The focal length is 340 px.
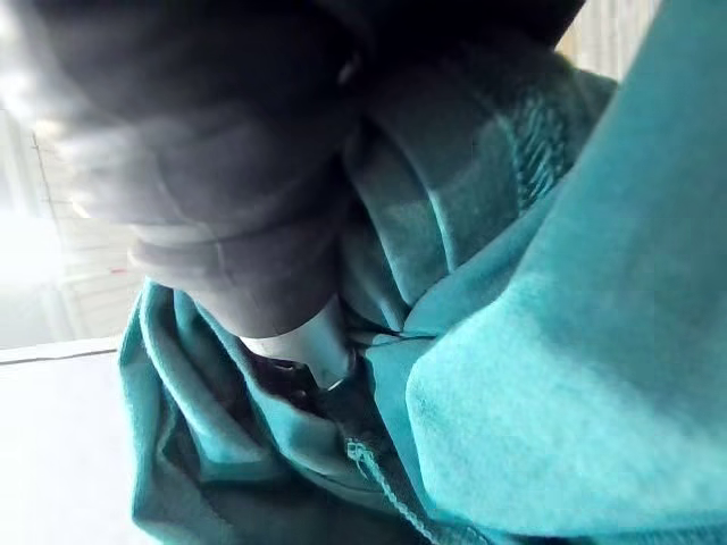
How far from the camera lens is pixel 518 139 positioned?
0.200 feet

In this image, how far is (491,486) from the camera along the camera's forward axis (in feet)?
0.197

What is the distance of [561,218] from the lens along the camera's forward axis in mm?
49

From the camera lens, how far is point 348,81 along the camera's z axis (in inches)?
2.42

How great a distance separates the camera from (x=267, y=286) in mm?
65

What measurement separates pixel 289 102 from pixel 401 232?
2.8 cm

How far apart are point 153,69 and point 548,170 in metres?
0.063

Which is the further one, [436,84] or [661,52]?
[436,84]

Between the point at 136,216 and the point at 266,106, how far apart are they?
29 millimetres

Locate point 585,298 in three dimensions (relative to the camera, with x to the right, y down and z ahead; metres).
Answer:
(0.032, 0.002, 0.047)

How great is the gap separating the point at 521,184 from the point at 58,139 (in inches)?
2.96

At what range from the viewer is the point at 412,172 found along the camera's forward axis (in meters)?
0.062

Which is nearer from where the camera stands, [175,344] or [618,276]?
[618,276]

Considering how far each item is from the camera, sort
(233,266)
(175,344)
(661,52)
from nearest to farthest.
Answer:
1. (661,52)
2. (233,266)
3. (175,344)

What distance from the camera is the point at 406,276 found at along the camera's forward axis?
6.6 cm

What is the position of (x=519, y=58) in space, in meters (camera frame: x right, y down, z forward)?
(0.029, -0.040, 0.060)

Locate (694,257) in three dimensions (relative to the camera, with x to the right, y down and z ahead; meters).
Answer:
(0.042, -0.003, 0.042)

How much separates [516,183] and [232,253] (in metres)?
0.053

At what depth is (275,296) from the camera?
0.217ft

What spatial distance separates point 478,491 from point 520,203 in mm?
53

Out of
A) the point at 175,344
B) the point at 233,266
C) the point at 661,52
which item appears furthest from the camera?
the point at 175,344

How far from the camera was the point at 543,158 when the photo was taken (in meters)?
0.061
